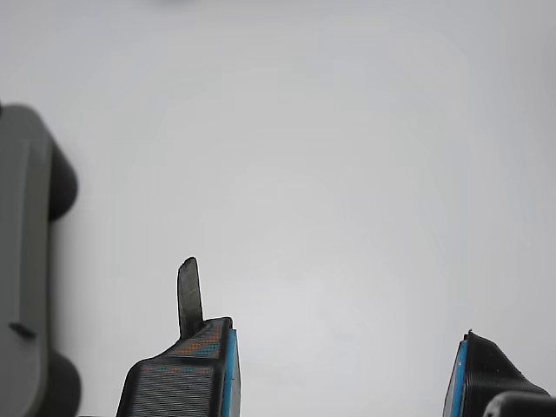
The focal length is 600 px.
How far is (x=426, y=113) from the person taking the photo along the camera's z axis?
13.17 inches

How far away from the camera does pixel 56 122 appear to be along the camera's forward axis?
344 mm

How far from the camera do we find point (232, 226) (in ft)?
1.016

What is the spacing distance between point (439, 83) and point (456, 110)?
0.021 meters

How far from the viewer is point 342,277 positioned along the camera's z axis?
296 mm

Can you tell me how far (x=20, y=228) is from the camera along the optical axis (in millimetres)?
238

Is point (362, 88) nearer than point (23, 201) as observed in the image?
No

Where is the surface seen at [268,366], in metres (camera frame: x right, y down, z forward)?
(-0.009, 0.068, 0.278)

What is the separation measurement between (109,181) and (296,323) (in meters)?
0.133

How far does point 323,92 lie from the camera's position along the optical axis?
13.50 inches

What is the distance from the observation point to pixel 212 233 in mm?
309

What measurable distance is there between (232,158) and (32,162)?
11.3 cm

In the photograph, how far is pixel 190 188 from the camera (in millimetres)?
320

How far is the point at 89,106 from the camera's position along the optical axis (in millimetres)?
347

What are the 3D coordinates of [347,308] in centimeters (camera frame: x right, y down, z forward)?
(2.9, 4.2, 28.9)

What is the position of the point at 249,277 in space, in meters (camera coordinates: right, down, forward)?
(-0.019, 0.027, 0.298)

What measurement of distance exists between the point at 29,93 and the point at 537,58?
339mm

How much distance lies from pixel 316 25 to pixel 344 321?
19.1 cm

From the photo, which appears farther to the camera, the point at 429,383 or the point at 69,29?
the point at 69,29

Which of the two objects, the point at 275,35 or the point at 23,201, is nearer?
the point at 23,201

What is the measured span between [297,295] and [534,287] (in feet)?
0.409
